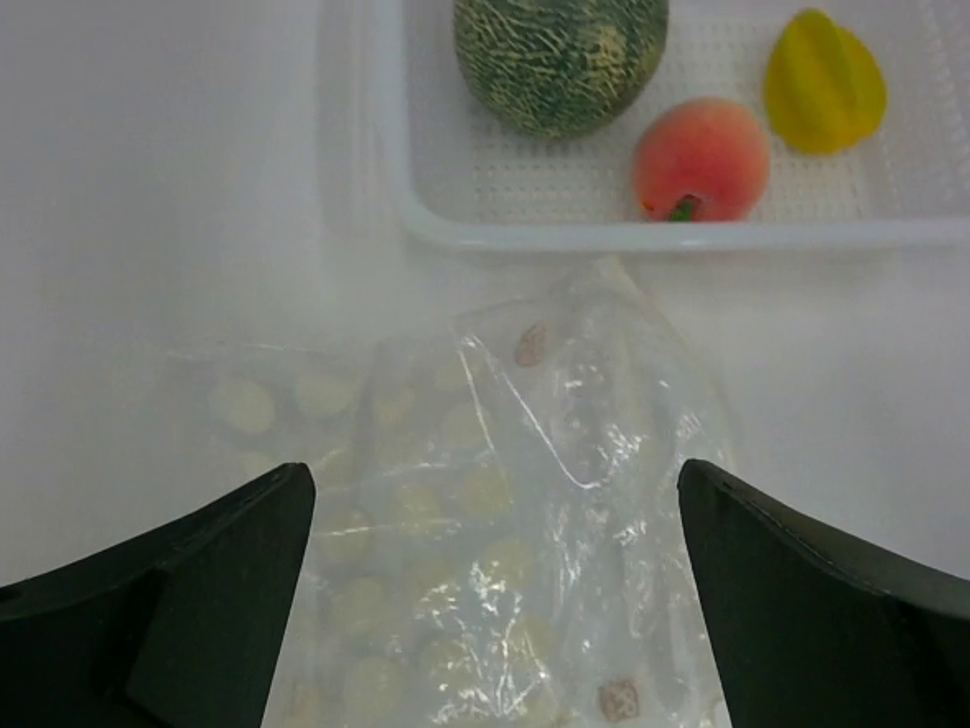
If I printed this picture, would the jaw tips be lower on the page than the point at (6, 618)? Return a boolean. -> False.
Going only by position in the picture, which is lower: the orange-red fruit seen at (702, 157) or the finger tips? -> In the picture, the finger tips appear lower than the orange-red fruit seen at (702, 157).
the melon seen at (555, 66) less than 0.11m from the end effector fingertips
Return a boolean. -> false
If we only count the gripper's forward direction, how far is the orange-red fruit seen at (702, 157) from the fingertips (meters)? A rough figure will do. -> 0.24m in the pointing direction.
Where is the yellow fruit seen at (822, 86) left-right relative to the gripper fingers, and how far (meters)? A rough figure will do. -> Something like 0.20m right.
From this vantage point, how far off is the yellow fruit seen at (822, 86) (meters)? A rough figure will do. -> Estimated at 0.39m.
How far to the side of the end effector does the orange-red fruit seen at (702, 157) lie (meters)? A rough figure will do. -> Close to 0.11m right.
